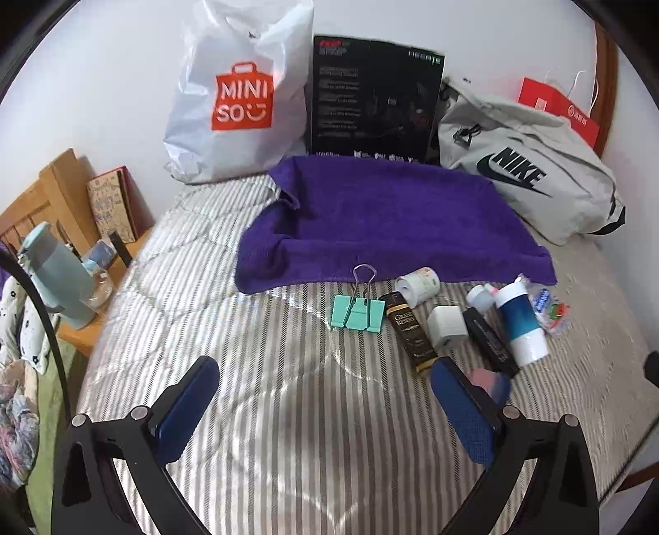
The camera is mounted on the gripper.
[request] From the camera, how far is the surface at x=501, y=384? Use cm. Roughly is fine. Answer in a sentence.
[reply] The camera is 15 cm from the surface at x=501, y=384.
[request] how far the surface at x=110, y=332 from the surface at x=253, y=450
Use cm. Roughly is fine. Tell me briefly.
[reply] Straight line: 19 cm.
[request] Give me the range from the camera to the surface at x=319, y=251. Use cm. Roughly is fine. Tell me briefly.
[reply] 22 cm or so.
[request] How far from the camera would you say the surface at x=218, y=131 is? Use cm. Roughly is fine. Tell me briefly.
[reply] Roughly 29 cm.
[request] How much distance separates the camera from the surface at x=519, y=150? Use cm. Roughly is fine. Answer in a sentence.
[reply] I'd say 28 cm.
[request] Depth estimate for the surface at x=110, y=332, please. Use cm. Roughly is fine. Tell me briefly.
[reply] About 19 cm.
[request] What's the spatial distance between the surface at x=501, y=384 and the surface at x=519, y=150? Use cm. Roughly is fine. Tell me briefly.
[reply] approx 37 cm
